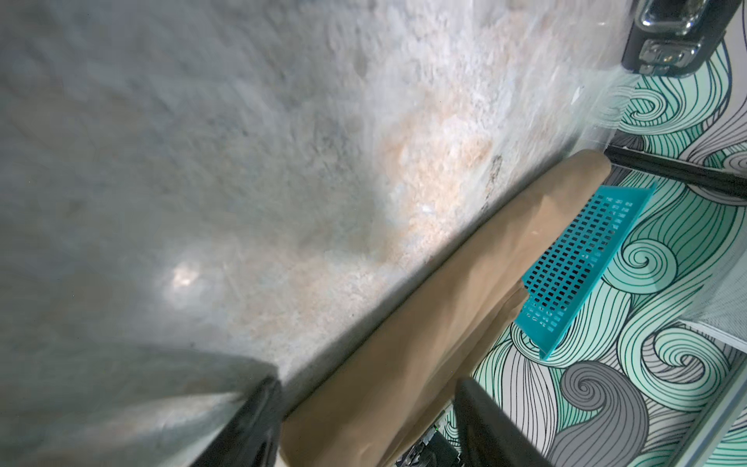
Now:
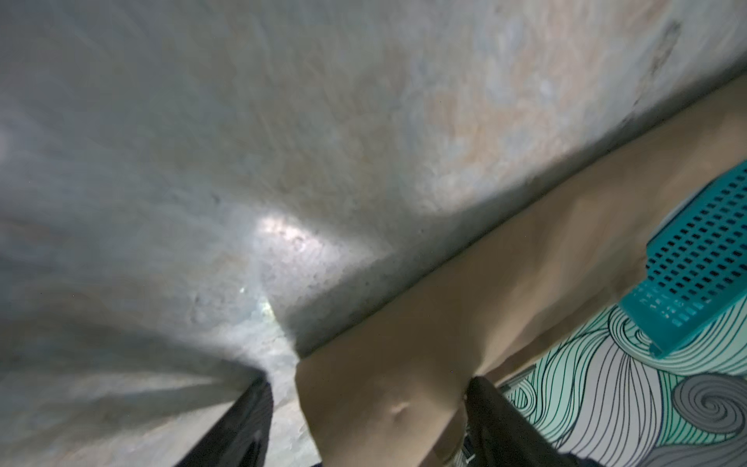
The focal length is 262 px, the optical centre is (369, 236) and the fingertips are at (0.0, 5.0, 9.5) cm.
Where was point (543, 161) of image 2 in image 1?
[434, 246]
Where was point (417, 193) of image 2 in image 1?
[346, 293]
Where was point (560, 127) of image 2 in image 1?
[441, 224]
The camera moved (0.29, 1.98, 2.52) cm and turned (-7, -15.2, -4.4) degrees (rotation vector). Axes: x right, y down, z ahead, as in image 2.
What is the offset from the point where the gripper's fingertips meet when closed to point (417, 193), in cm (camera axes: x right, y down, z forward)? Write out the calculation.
Match in image 1: (346, 293)
Lens distortion: small, but non-square pixels can throw off triangulation
Depth ~ 7.6 cm
Right of the camera = (x - centre x) * depth / focal length = (417 - 369) * 7.6 / 262 = 1.4 cm
Down from the camera = (y - centre y) * depth / focal length = (193 - 236) * 7.6 / 262 = -1.2 cm
Offset = (right, down, depth) - fingertips = (1.4, -1.2, 7.6) - (0.0, 5.0, 9.5) = (1.4, -6.2, -1.9) cm
Between the fingers? no
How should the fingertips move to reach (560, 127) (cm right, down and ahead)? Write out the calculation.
Match in image 1: (441, 224)
Lens distortion: small
Without the rotation = (441, 224) rotated by (7, 15.2, 4.4) degrees = (527, 197)
Parallax in y = 197 - 127 = 70 px
Pixels from centre = 197 - 236 = -39 px
Depth = (focal length * move down - pixels from centre * move ahead) / parallax = (262 * 1.98 - (-39) * 2.52) / 70 = (518.76 - (-98.28)) / 70 = 617.04 / 70 = 8.8 cm
Right of the camera ~ 6.5 cm
Down from the camera ~ -3.4 cm
Offset = (right, down, depth) - fingertips = (6.5, -3.4, 8.8) - (0.0, 5.0, 9.5) = (6.5, -8.4, -0.7) cm
Between the fingers? no
